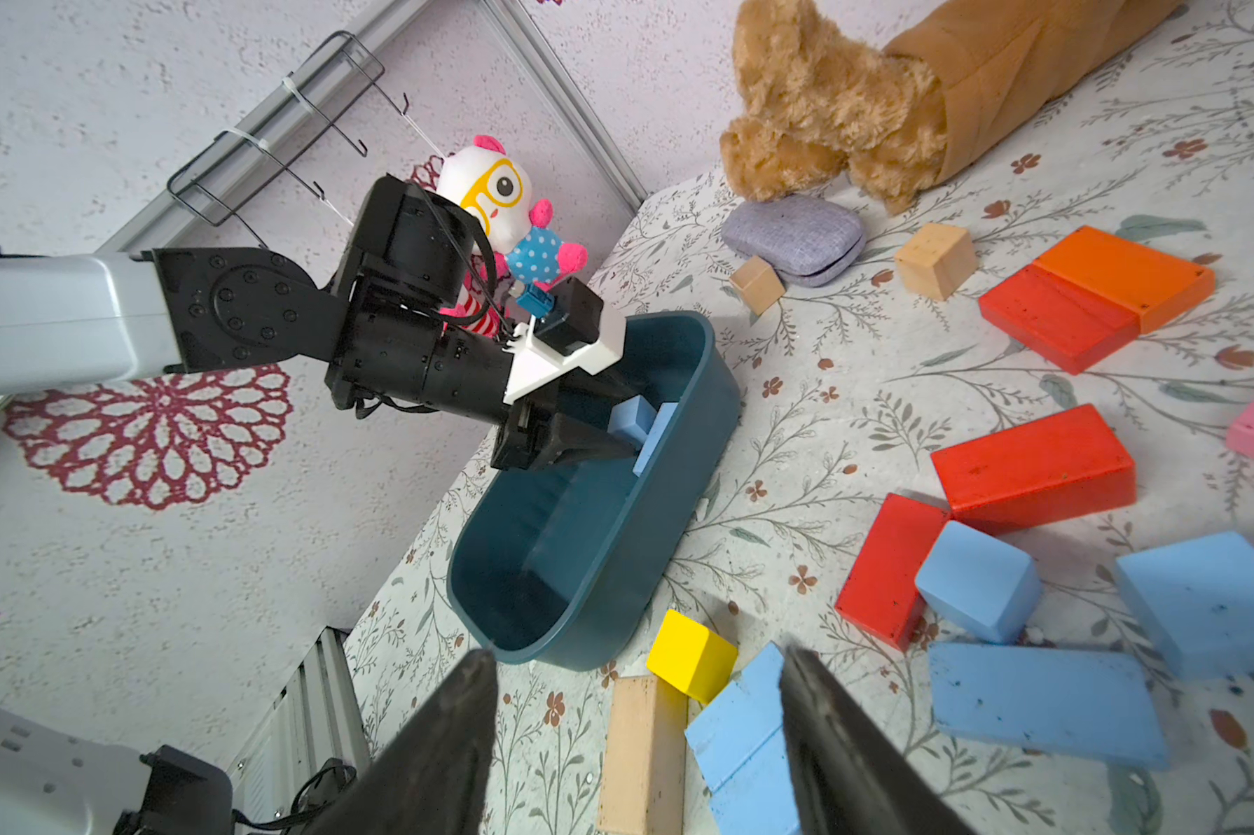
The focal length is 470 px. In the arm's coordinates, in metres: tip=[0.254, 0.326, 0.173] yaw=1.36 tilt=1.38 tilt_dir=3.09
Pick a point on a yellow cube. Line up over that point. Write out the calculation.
Yellow cube: pixel (691, 655)
Where the gripper would land: (906, 827)
Gap right in the picture ≈ -0.066 m
Gap up in the picture ≈ 0.064 m
Picture right, in the arm's axes = (cos(yaw), sin(yaw)) = (cos(1.36), sin(1.36)) = (0.209, 0.978)
Picture up, in the arm's axes = (-sin(yaw), cos(yaw)) = (-0.978, 0.209)
Move = gap right * picture right + gap up * picture up = -0.066 * (0.209, 0.978) + 0.064 * (-0.978, 0.209) = (-0.076, -0.051) m
New position = tip + move = (0.254, 0.326) + (-0.076, -0.051) = (0.178, 0.275) m
Distance to move = sqrt((-0.076)^2 + (-0.051)^2) = 0.092 m
Lined up before moving (within 0.02 m)? 0.092 >= 0.02, so no
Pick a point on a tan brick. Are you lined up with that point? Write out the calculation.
Tan brick: pixel (641, 756)
Where the gripper would land: (906, 827)
Gap right in the picture ≈ -0.098 m
Gap up in the picture ≈ 0.029 m
Picture right, in the arm's axes = (cos(yaw), sin(yaw)) = (cos(1.36), sin(1.36)) = (0.209, 0.978)
Picture up, in the arm's axes = (-sin(yaw), cos(yaw)) = (-0.978, 0.209)
Move = gap right * picture right + gap up * picture up = -0.098 * (0.209, 0.978) + 0.029 * (-0.978, 0.209) = (-0.049, -0.090) m
New position = tip + move = (0.254, 0.326) + (-0.049, -0.090) = (0.205, 0.236) m
Distance to move = sqrt((-0.049)^2 + (-0.090)^2) = 0.102 m
Lined up (within 0.02 m)? 0.102 >= 0.02, so no
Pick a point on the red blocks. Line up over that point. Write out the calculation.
Red blocks: pixel (1035, 466)
Where the gripper would land: (906, 827)
Gap right in the picture ≈ 0.099 m
Gap up in the picture ≈ 0.092 m
Picture right, in the arm's axes = (cos(yaw), sin(yaw)) = (cos(1.36), sin(1.36)) = (0.209, 0.978)
Picture up, in the arm's axes = (-sin(yaw), cos(yaw)) = (-0.978, 0.209)
Move = gap right * picture right + gap up * picture up = 0.099 * (0.209, 0.978) + 0.092 * (-0.978, 0.209) = (-0.069, 0.116) m
New position = tip + move = (0.254, 0.326) + (-0.069, 0.116) = (0.185, 0.442) m
Distance to move = sqrt((-0.069)^2 + 0.116^2) = 0.135 m
Lined up before moving (within 0.02 m)? 0.135 >= 0.02, so no
